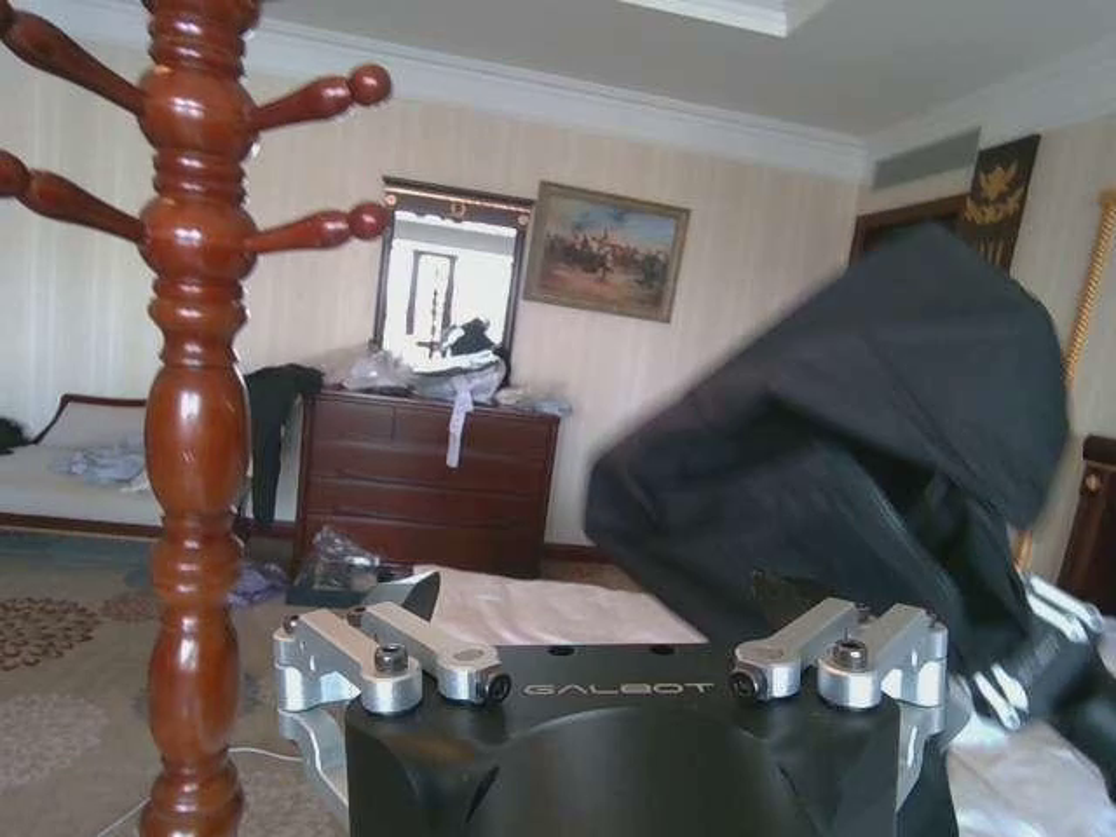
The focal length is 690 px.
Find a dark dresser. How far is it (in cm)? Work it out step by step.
Pixel: (377, 480)
Edges: (300, 472), (548, 500)
Size in pixels = √((548 − 300)² + (500 − 472)²) = 250 px
Real size ≈ 113.6 cm
Distance = focal length × real size ÷ size in pixels = 690 × 113.6 ÷ 250 = 313.5 cm
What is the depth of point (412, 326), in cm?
348.5
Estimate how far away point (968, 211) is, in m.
2.91
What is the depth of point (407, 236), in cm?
340.8
